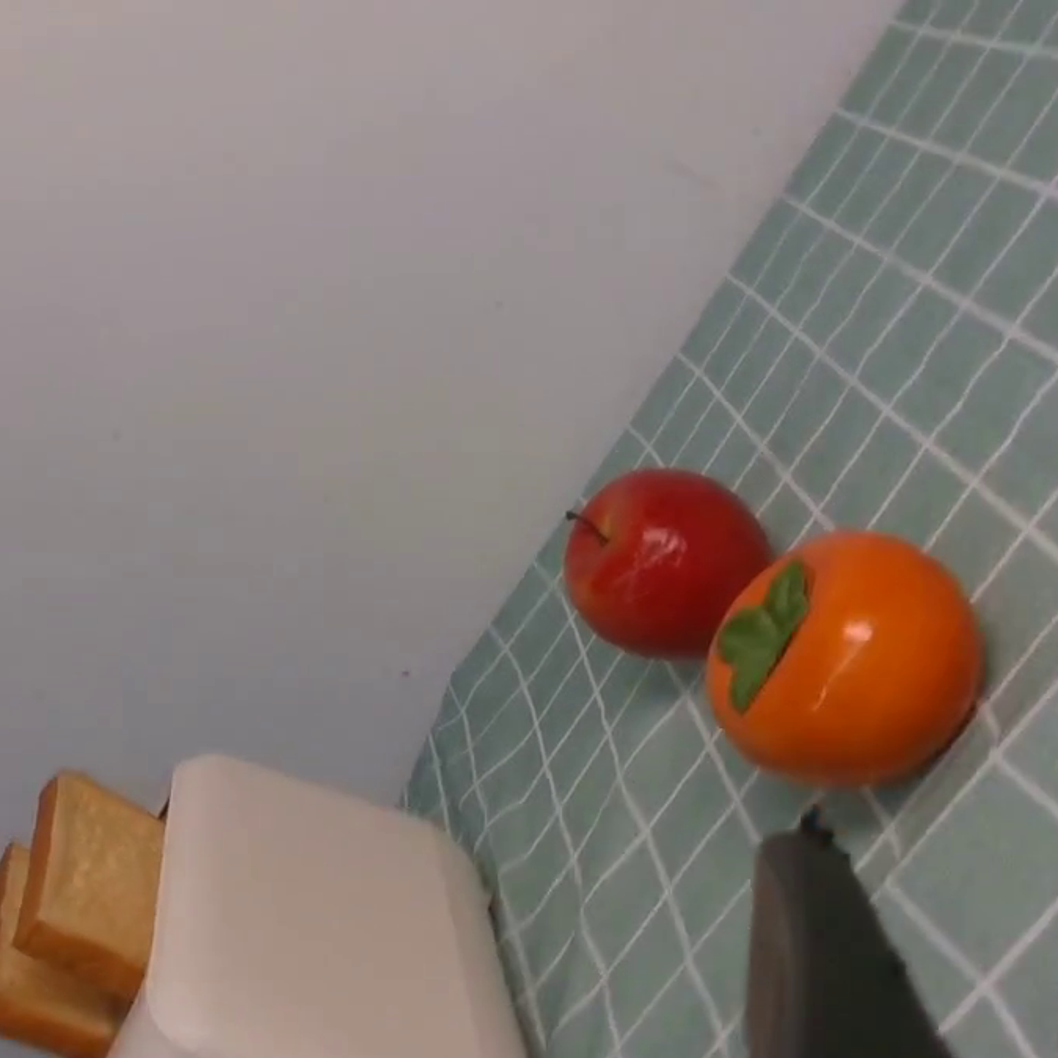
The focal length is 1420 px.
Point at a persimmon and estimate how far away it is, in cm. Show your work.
Pixel: (845, 661)
Edges: (731, 741), (960, 588)
Apparent size = √((960 − 731)² + (741 − 588)²) = 275 px
Real size ≈ 8.1 cm
Distance = focal length × real size ÷ apparent size = 1420 × 8.1 ÷ 275 = 41.8 cm
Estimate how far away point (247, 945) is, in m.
0.54
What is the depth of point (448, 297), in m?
0.78
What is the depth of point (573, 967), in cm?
60.0
